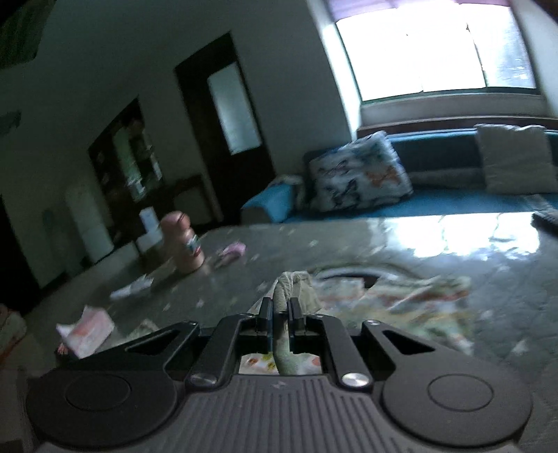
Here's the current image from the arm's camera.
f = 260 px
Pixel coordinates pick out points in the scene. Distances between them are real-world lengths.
The spot at pixel 290,98 and the spot at pixel 226,141 sit about 115 centimetres from each other.
Judging by eye, the spot at pixel 61,195 is 341 centimetres from the camera.
The camera sees the spot at pixel 385,73 at a depth of 211 centimetres.
Of the spot at pixel 290,98 and the spot at pixel 188,260, the more distant from the viewpoint is the spot at pixel 290,98.
